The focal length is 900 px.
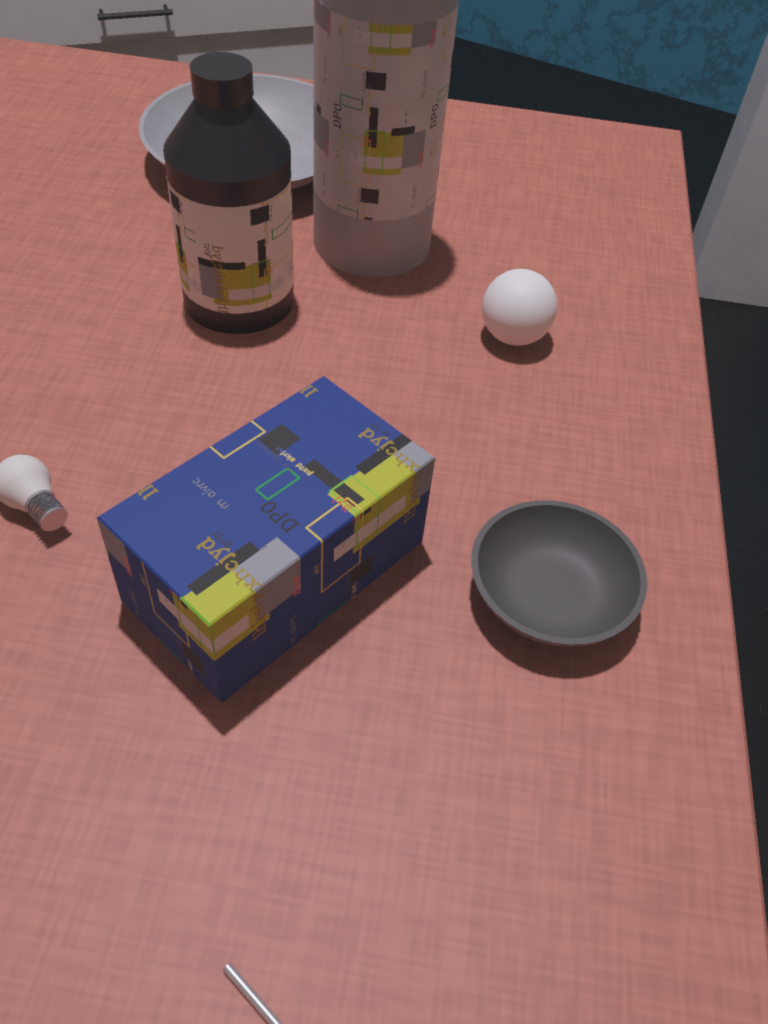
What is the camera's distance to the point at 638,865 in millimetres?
341

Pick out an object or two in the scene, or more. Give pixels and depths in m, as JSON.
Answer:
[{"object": "ball", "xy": [519, 307], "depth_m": 0.497}, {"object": "bowl", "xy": [558, 573], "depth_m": 0.420}]

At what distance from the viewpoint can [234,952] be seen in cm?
31.3

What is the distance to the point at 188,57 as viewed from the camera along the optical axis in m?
1.95

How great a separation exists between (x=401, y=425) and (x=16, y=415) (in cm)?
20.1

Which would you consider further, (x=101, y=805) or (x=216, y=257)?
(x=216, y=257)

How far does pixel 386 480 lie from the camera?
14.75 inches

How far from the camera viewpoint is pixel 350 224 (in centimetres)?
53.7

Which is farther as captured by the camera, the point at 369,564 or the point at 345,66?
the point at 345,66

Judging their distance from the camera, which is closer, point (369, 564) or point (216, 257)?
point (369, 564)

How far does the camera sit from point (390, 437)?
39.0 cm

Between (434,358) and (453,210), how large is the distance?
0.15 metres

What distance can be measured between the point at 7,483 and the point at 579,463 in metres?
0.28

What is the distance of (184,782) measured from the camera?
35.0cm

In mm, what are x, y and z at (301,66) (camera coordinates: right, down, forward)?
(-187, -1012, 2045)

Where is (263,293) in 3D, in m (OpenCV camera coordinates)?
(-0.068, -0.122, 0.504)

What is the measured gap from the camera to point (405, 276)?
22.23 inches

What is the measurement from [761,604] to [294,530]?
54.52 inches
